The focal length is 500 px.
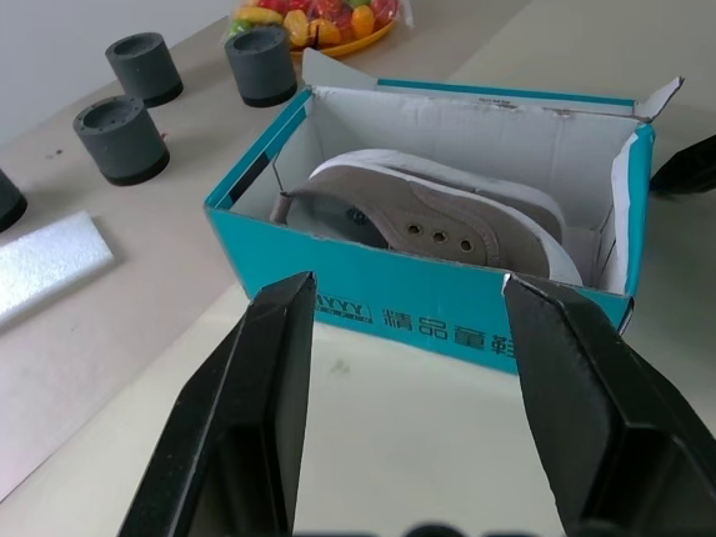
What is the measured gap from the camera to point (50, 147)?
0.525 meters

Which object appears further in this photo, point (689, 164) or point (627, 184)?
point (689, 164)

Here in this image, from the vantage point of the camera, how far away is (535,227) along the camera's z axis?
9.56 inches

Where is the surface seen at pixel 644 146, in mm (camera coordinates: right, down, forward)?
(152, -65, 253)

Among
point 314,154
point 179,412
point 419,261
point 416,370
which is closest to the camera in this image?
point 179,412

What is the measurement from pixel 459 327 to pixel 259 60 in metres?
0.354

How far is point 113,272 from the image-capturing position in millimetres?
384

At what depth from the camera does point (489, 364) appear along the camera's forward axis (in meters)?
0.265

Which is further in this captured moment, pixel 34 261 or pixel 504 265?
pixel 34 261

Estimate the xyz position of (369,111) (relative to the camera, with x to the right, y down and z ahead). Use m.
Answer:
(0.007, -0.106, 0.330)

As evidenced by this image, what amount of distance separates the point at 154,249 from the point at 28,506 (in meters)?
0.194

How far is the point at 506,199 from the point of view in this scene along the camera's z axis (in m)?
0.263

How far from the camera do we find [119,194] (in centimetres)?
44.8

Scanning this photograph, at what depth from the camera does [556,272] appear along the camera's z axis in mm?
236

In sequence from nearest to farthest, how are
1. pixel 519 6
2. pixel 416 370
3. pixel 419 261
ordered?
1. pixel 419 261
2. pixel 416 370
3. pixel 519 6

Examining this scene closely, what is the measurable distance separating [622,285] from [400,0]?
49.5 centimetres

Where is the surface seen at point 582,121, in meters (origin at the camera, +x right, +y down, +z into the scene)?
(0.129, -0.084, 0.275)

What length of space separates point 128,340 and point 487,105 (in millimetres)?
282

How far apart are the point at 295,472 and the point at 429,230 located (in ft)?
0.655

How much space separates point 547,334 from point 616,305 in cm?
13.7

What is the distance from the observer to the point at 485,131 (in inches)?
11.95

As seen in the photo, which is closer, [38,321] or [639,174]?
[639,174]

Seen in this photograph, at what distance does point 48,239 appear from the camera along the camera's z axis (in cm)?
41.1
